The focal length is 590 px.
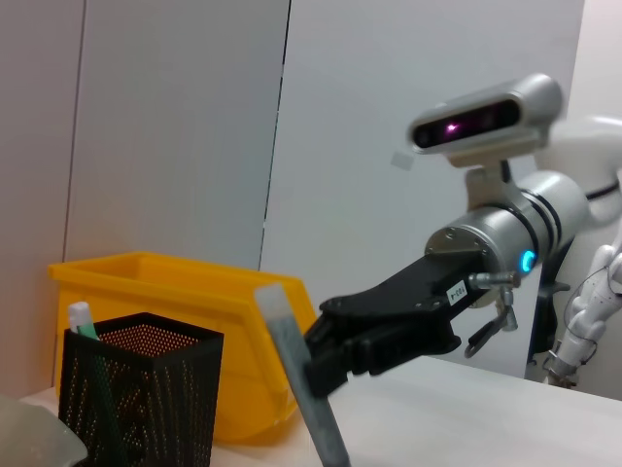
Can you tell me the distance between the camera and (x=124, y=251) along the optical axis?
616mm

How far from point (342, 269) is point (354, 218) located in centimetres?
7.7

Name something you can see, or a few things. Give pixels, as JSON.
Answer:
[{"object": "art knife", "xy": [303, 390]}]

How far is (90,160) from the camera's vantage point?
552mm

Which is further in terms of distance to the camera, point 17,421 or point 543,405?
point 543,405

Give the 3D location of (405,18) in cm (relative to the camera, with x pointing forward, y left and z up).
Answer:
(83.8, -14.3, 30.5)

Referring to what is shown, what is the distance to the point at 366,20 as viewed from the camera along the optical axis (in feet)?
2.805

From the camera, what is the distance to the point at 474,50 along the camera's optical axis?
81.2 cm

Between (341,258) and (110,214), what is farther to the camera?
(341,258)

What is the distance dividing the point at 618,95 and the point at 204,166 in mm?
2300

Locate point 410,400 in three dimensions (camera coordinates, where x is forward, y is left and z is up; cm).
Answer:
(63.2, -11.3, -17.5)

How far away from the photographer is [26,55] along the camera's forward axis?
47.2 centimetres

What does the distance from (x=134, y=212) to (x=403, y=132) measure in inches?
16.11

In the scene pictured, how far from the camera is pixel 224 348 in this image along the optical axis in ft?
1.530

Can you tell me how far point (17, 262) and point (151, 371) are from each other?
8.77 inches

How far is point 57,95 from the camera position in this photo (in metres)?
0.507

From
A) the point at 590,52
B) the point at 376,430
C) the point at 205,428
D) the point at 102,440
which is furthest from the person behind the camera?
the point at 590,52

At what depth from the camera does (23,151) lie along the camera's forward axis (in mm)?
483
